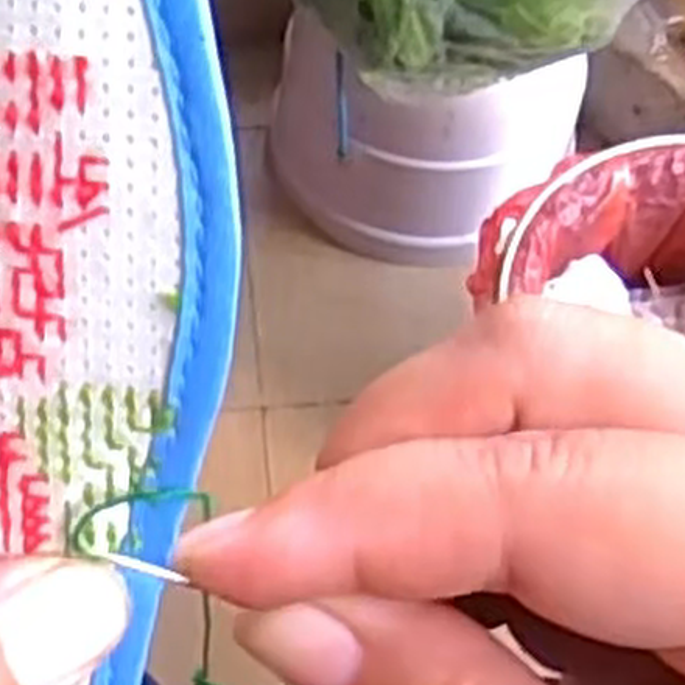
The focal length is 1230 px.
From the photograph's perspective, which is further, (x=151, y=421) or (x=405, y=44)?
(x=405, y=44)

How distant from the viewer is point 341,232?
45.46 inches

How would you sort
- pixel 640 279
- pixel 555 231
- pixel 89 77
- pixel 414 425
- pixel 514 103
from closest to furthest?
pixel 89 77 < pixel 414 425 < pixel 555 231 < pixel 640 279 < pixel 514 103

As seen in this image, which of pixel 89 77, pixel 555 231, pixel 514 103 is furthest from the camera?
pixel 514 103

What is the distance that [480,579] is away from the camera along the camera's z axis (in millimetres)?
135

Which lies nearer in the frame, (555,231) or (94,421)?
(94,421)

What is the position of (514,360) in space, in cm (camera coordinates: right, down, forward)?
(2.0, 0.2, 14.6)

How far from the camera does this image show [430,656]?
0.14 m

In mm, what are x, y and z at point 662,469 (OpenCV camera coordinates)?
(33, 13, 132)

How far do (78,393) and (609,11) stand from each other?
0.79 metres

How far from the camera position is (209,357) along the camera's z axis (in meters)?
0.13

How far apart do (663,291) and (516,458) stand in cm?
84.6

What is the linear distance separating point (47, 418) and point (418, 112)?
903mm

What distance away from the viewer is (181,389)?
132 mm

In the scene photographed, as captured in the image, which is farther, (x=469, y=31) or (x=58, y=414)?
(x=469, y=31)

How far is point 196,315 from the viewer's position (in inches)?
5.05

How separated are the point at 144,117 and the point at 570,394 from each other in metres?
0.06

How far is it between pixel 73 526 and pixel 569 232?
2.413 ft

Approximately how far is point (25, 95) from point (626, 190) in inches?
30.78

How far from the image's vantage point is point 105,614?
0.14 m

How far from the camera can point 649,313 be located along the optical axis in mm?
941

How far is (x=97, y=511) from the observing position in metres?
0.14

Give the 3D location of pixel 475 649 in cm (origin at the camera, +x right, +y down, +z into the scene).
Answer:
(1.5, 3.6, 14.8)
